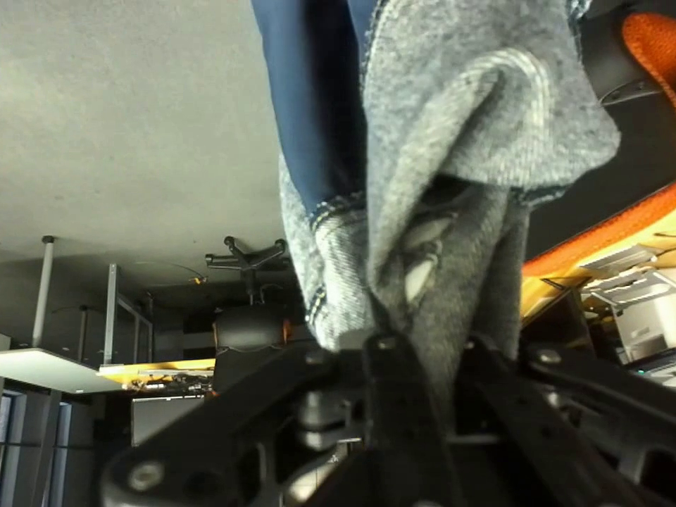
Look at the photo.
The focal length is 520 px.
The image puts pixel 33,253 at a depth of 334 centimetres.
When pixel 15,398 and pixel 247,462 are compared by camera distance, the farther is pixel 15,398.
As the crow flies, pixel 247,462 to pixel 267,137 is 242 centimetres.
Pixel 267,137 appears at a camera distance of 243 centimetres.
Pixel 63,419 is at a depth of 523 centimetres.
Looking at pixel 615,48 and pixel 86,292, what sits nearer the lens is pixel 615,48.
